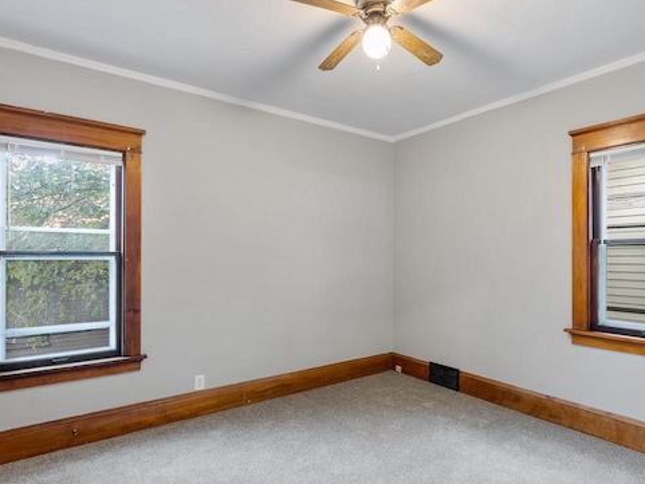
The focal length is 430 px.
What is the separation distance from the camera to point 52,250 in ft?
10.1

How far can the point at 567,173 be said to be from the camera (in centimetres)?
318

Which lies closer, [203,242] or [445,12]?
[445,12]

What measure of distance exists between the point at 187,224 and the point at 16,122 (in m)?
1.23

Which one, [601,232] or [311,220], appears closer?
[601,232]

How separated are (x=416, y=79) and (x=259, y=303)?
2.31m

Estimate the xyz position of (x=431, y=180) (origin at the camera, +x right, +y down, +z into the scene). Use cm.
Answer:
(114, -64, 439)

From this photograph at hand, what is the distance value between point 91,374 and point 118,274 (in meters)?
0.73

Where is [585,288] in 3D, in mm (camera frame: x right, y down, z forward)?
(1973, 352, 3031)

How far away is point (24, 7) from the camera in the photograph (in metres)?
2.55

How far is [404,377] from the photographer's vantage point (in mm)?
4448

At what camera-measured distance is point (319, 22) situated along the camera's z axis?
2536mm

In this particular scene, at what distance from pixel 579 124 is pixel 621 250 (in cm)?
101

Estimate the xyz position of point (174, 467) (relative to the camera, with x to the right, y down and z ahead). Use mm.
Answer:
(-904, 1394, 2677)

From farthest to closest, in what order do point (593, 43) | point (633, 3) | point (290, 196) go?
1. point (290, 196)
2. point (593, 43)
3. point (633, 3)

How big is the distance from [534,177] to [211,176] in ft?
8.82

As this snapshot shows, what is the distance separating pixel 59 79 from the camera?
310 centimetres

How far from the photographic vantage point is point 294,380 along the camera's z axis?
4032 mm

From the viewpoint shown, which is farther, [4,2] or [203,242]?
[203,242]

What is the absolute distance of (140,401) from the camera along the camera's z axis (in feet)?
10.8

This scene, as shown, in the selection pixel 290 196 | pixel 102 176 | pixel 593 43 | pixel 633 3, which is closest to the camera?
pixel 633 3

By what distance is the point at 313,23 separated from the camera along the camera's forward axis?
255 cm

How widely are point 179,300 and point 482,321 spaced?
2628 millimetres
